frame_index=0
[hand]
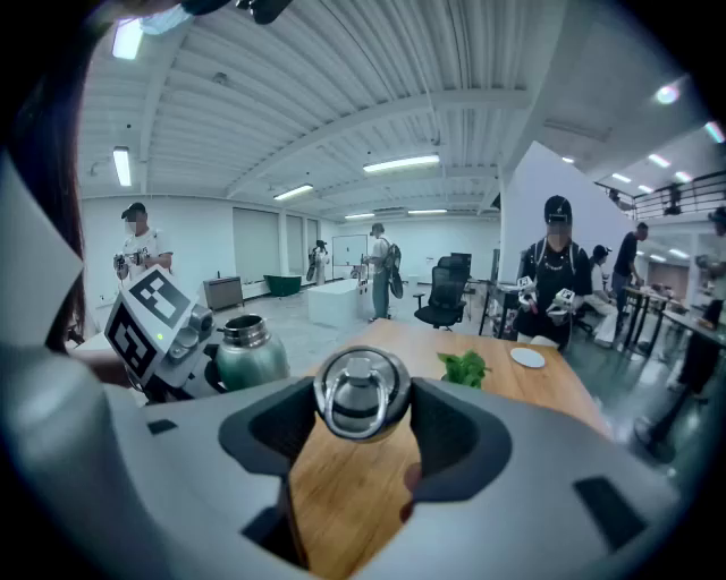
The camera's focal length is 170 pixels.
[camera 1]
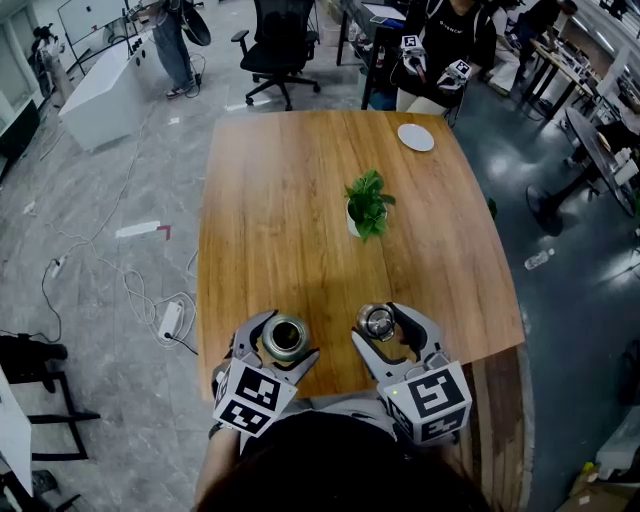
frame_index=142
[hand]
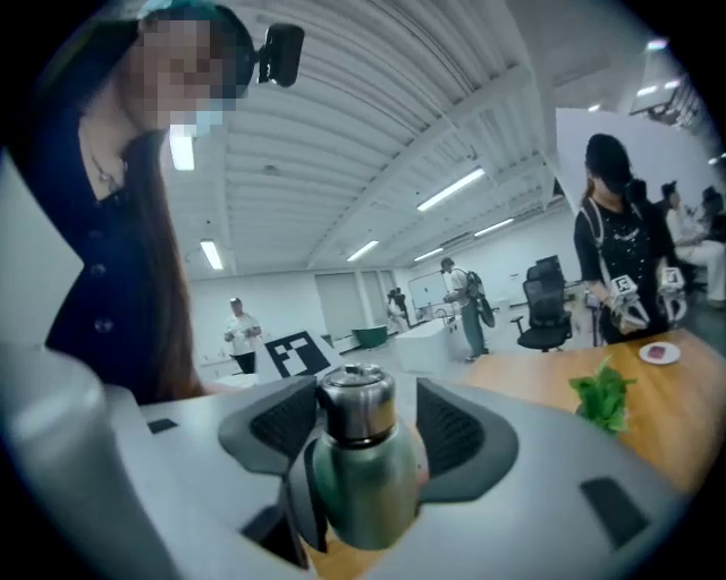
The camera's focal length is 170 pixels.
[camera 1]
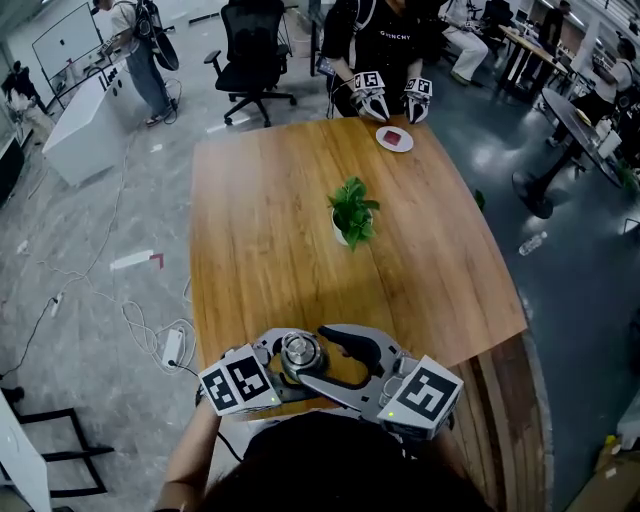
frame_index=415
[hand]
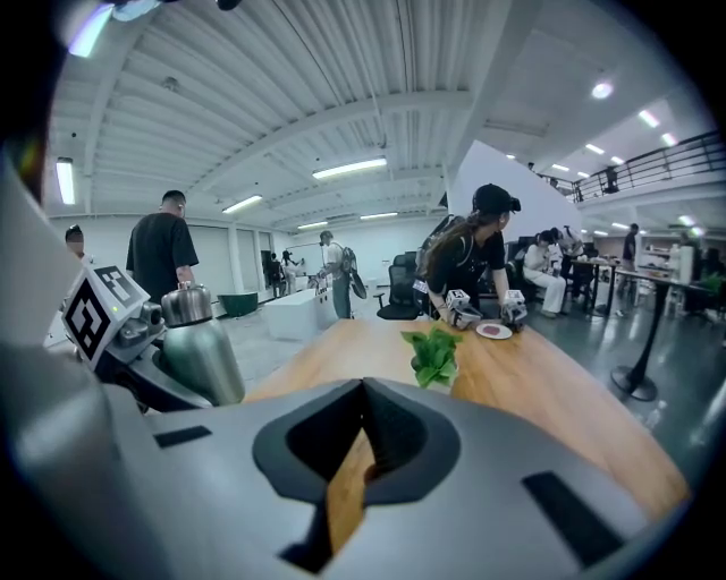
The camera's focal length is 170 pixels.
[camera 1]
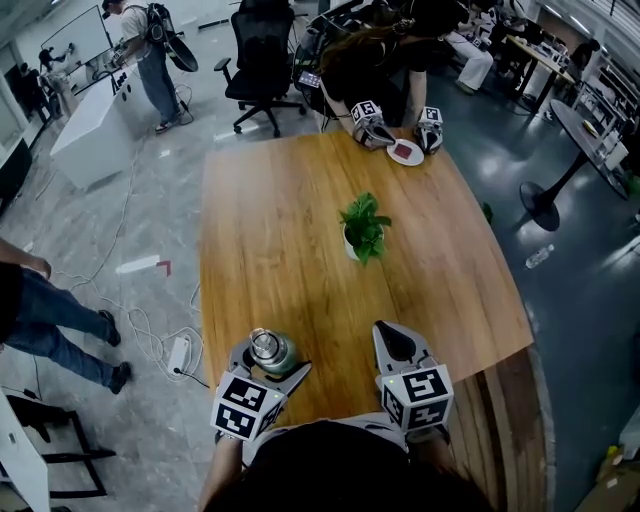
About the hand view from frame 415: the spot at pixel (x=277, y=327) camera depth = 2.85 m
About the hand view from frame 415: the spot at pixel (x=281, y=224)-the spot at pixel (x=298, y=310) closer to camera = the spot at pixel (x=298, y=310)
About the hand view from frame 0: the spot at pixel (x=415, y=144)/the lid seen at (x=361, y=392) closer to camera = the lid seen at (x=361, y=392)
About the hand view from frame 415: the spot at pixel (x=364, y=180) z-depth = 3.46 m
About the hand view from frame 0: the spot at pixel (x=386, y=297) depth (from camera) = 2.92 m
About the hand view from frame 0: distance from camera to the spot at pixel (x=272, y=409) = 0.06 m
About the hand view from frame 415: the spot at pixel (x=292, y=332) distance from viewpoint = 2.82 m
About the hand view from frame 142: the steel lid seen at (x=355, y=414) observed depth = 0.07 m
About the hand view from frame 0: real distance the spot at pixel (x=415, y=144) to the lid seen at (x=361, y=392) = 3.29 m
